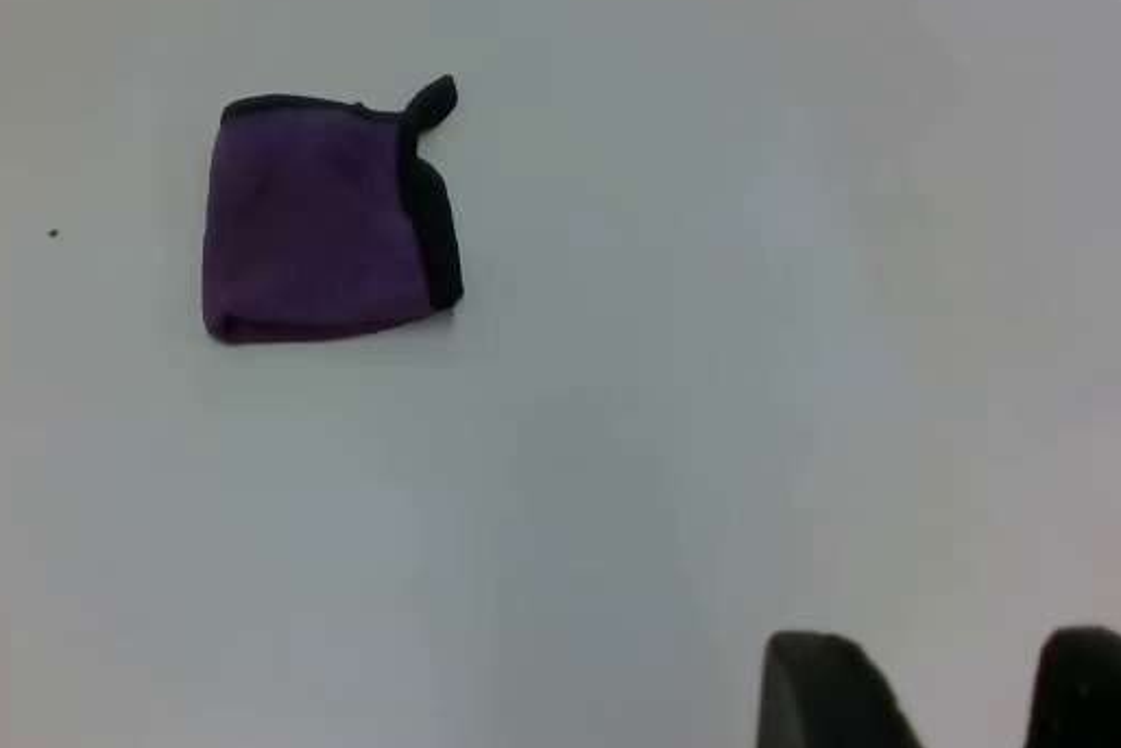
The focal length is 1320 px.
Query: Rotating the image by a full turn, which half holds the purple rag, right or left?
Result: left
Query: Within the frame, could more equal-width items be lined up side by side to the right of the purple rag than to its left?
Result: yes
